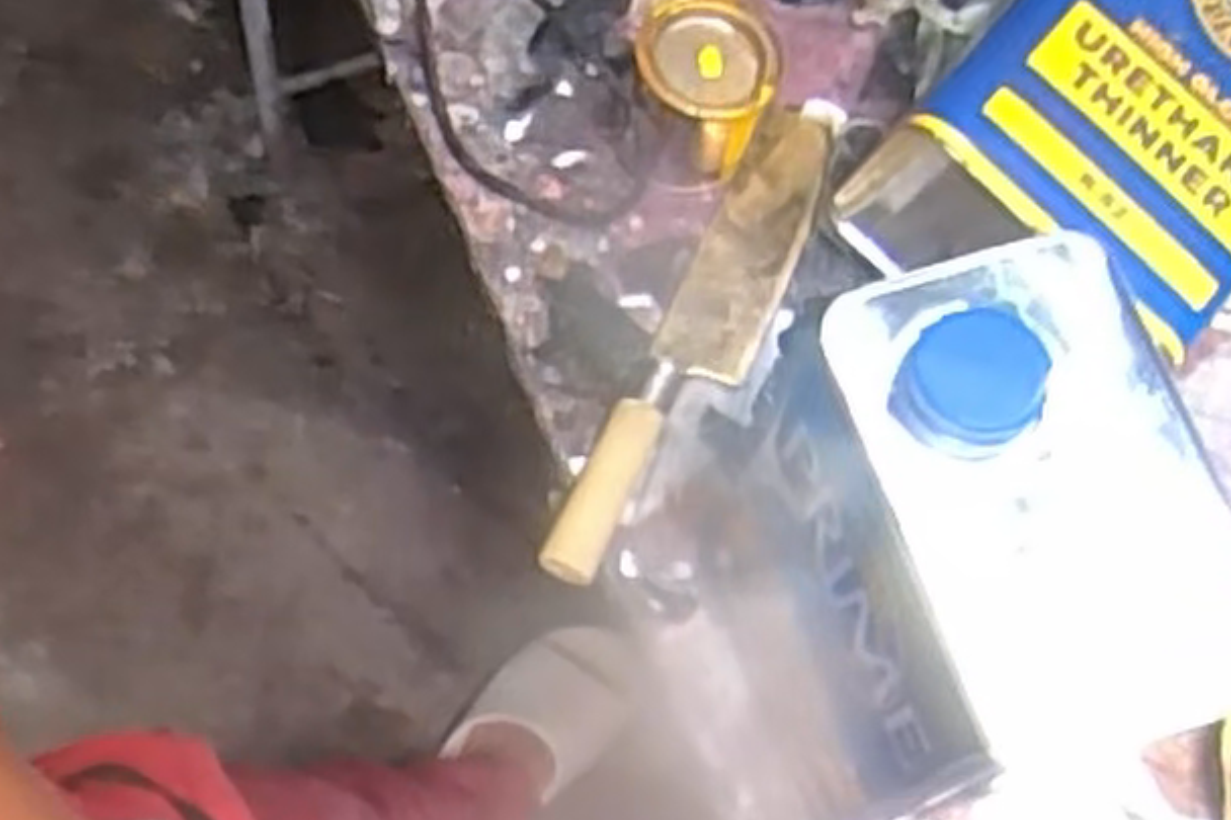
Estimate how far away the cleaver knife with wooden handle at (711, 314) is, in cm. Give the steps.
Edges: (829, 102), (578, 585)
Actual span: about 27.8 cm
Span in pixels = sqrt((829 - 578)^2 + (585 - 102)^2) = 544 px
Focal length: about 1500 px
Distance = focal length * actual span / span in pixels = 1500 * 27.8 / 544 = 76.7 cm
